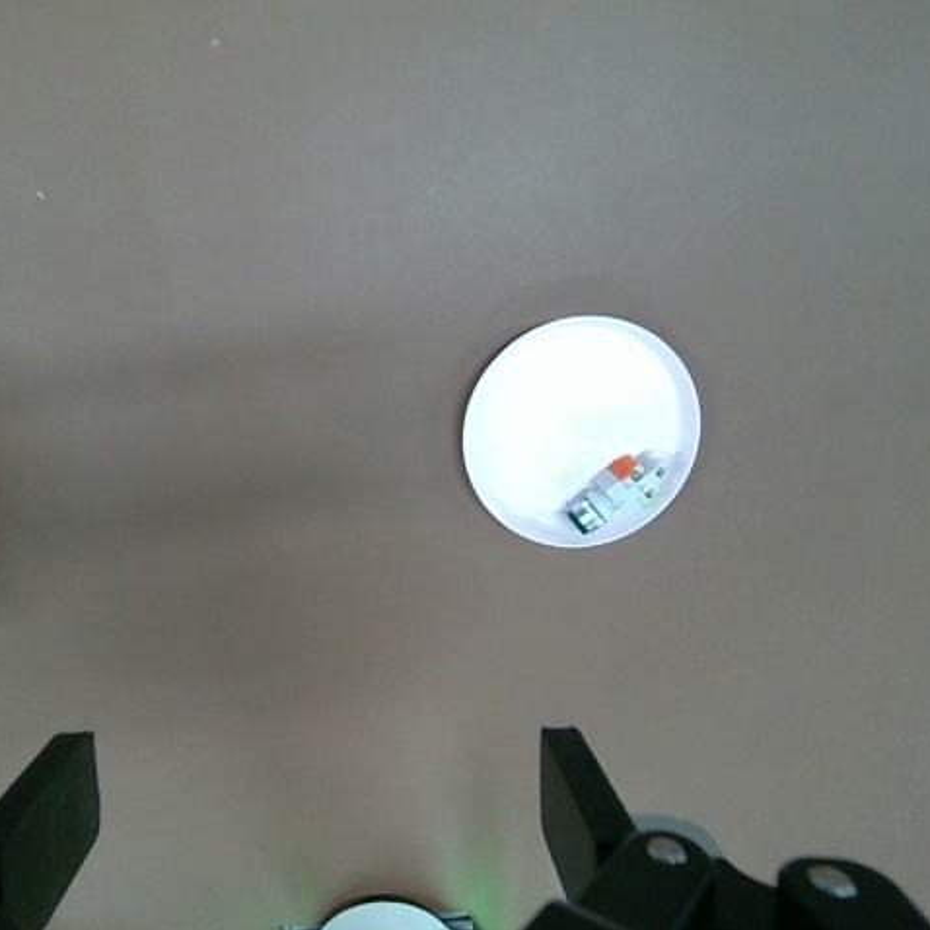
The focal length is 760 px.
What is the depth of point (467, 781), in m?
0.69
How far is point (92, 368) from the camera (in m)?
0.59
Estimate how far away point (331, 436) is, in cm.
60.4
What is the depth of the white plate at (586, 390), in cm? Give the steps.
Actual span ≈ 18.5 cm
Opposite edges: (464, 430), (699, 430)
Span in the image = 699 - 464 = 235 px
Distance = focal length * actual span / span in the image = 760 * 18.5 / 235 = 59.8 cm
